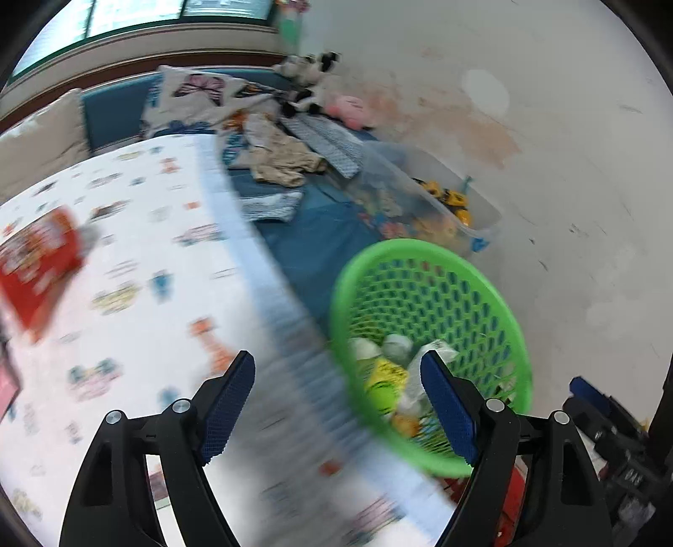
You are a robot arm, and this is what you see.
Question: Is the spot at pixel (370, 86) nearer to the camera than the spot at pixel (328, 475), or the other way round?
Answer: The spot at pixel (328, 475)

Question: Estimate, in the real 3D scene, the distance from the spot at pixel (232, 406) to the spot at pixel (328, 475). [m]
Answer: 0.102 m

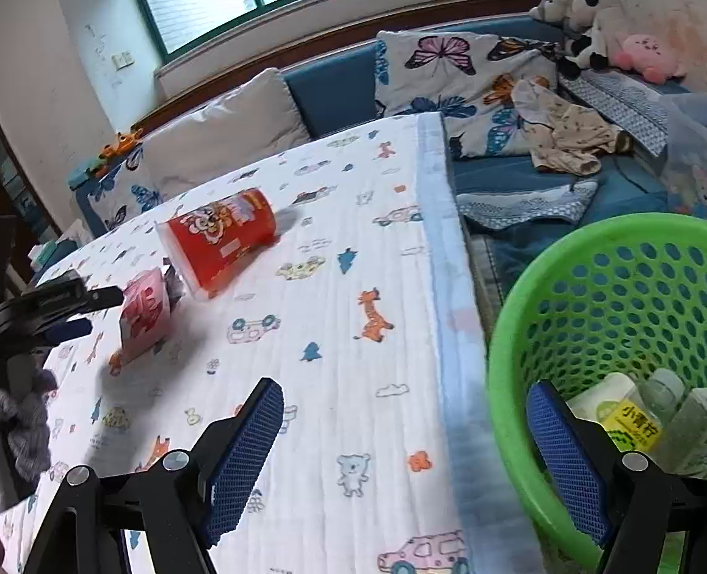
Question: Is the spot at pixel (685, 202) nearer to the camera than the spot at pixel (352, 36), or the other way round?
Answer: The spot at pixel (685, 202)

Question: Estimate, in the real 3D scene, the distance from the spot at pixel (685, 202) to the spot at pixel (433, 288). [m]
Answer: 0.675 m

